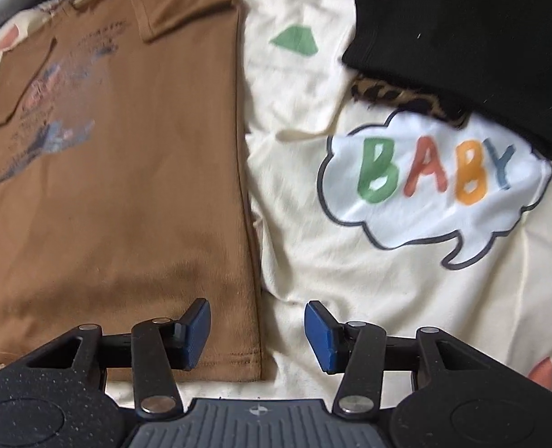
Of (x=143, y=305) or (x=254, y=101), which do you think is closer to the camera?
(x=143, y=305)

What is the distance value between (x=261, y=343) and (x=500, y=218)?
0.596ft

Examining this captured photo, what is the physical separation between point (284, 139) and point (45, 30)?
0.663m

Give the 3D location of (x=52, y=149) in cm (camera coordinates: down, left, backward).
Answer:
(-9.2, 27.4, -34.1)

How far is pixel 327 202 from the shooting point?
0.763 feet

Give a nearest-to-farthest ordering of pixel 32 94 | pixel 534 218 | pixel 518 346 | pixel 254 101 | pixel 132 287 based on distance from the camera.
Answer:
pixel 518 346 < pixel 534 218 < pixel 132 287 < pixel 254 101 < pixel 32 94

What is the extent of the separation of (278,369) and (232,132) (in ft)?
0.608

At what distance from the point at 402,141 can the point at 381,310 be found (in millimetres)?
118

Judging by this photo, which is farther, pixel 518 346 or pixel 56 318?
pixel 56 318

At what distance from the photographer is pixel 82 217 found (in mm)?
282

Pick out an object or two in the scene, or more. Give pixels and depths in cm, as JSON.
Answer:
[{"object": "folded black garment", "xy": [486, 21], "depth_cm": 18.8}]

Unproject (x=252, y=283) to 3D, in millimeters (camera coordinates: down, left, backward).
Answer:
(40, 15, -222)

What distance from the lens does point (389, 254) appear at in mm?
206

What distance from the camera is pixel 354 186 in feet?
0.757

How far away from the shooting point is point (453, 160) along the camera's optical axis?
8.43 inches

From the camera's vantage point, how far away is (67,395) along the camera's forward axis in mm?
50

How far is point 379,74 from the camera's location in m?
0.241

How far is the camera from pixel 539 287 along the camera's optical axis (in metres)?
0.170
